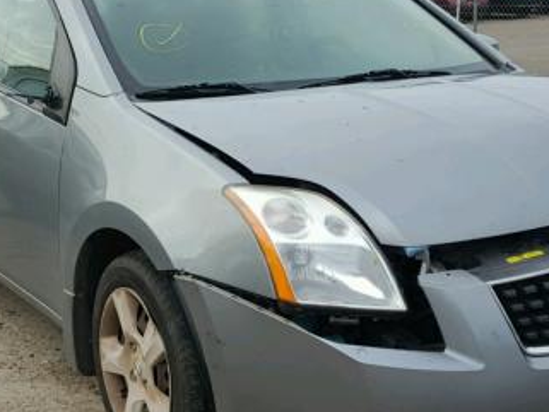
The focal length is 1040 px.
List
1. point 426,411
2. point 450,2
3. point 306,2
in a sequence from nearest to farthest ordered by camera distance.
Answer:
point 426,411 → point 306,2 → point 450,2

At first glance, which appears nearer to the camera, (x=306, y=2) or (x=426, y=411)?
(x=426, y=411)

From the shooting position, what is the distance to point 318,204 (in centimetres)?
263

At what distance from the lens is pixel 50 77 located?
3582 millimetres

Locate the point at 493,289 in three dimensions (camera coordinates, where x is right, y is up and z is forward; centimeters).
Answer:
(52, -20, 249)

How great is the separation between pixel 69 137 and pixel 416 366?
150 centimetres

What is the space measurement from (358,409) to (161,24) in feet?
5.69

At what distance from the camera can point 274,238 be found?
2.59 metres

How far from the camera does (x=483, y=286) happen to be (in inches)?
97.5

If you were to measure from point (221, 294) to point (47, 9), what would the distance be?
5.20ft

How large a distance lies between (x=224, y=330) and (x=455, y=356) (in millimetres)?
602

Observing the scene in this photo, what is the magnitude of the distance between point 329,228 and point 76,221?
40.1 inches

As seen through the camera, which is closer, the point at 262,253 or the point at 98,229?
the point at 262,253

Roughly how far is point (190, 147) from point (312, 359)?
753 mm

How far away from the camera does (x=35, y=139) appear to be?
3.58m

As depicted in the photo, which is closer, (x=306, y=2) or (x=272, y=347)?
(x=272, y=347)

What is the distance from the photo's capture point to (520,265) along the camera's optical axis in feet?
8.42

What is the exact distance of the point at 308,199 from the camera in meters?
2.64

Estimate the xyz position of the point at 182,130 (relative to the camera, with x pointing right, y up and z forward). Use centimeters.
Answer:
(-26, 22, 301)

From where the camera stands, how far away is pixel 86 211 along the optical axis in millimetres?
3206

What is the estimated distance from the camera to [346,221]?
8.48ft

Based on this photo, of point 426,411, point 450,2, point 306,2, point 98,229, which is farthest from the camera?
point 450,2

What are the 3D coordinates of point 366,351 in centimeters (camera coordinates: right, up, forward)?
(22, -34, 245)
